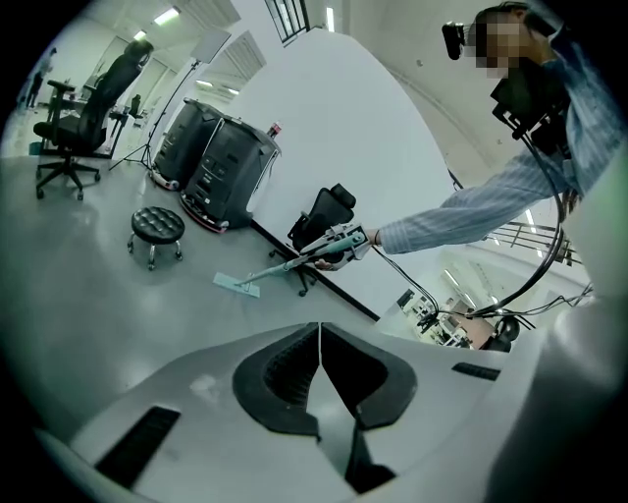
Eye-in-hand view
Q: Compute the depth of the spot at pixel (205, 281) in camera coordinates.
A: about 83.5 cm
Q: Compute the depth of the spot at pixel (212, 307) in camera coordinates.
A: about 73.8 cm
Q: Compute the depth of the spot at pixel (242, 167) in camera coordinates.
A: about 113.7 cm
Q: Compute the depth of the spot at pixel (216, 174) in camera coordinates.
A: about 110.3 cm
